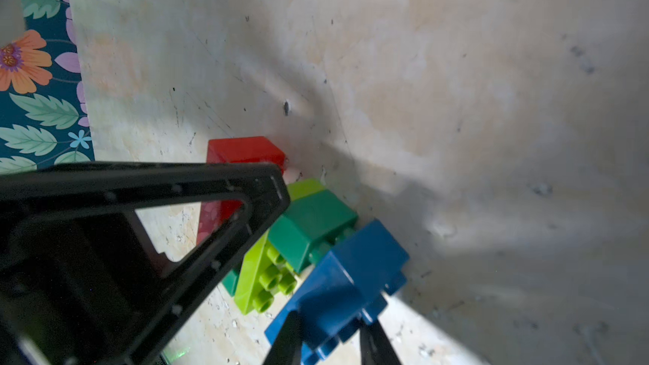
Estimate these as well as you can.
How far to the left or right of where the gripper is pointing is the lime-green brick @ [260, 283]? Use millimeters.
28 millimeters left or so.

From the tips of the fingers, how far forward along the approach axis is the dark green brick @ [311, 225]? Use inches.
Still 0.6 inches.

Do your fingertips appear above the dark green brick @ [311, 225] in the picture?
No.

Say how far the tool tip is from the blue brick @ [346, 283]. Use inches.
It's 1.0 inches.

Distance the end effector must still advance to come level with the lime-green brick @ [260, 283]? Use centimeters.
1.5 centimeters ahead.

